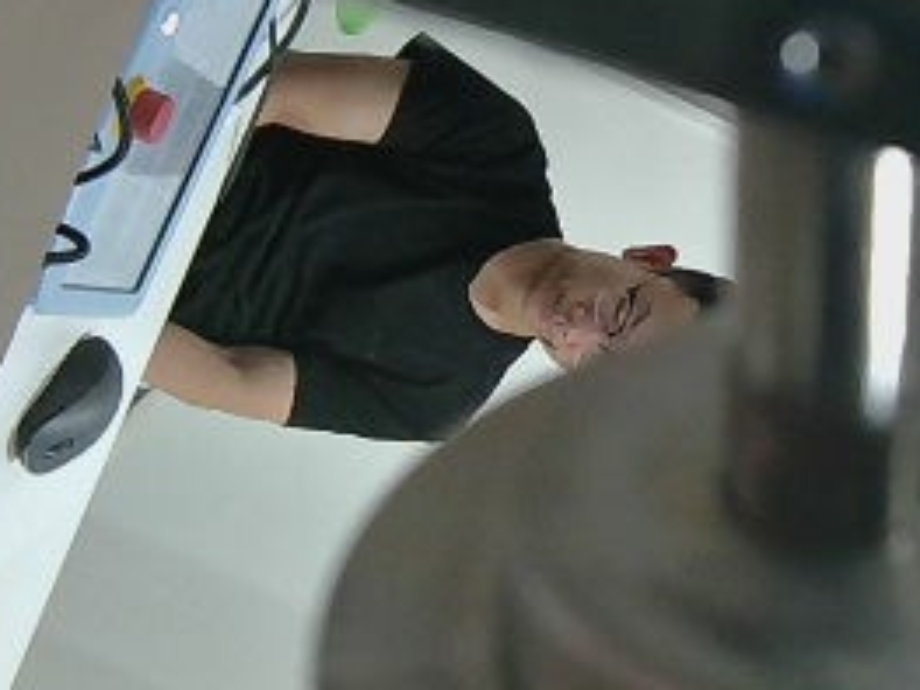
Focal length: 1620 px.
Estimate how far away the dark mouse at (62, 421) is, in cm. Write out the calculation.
Real size ≈ 9.5 cm
Edges: (26, 468), (114, 355)
Apparent size = √((114 - 26)² + (468 - 355)²) = 143 px
Distance from the camera = focal length · real size / apparent size = 1620 · 9.5 / 143 = 107.6 cm
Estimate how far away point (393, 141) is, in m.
1.846
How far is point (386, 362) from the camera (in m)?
1.914
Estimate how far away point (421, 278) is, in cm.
189.2
